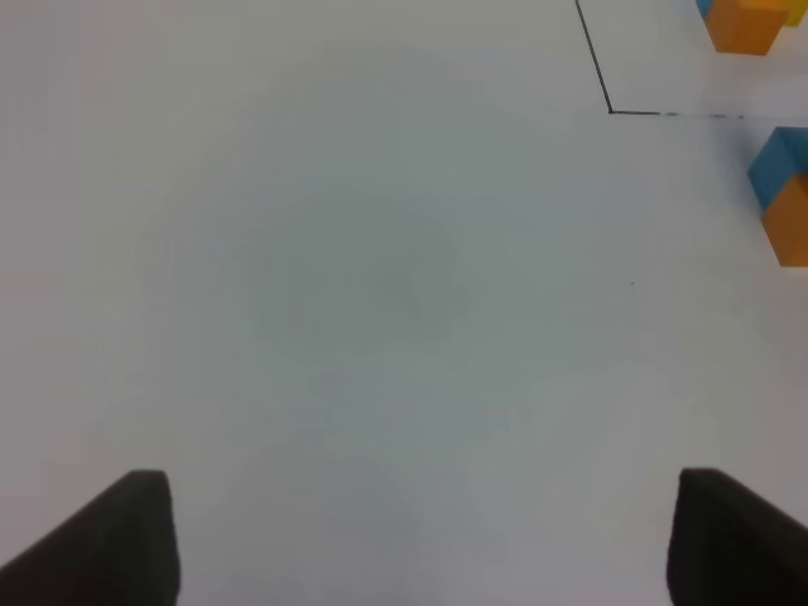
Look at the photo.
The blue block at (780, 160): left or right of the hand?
Right.
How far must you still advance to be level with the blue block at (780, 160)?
37.0 cm.
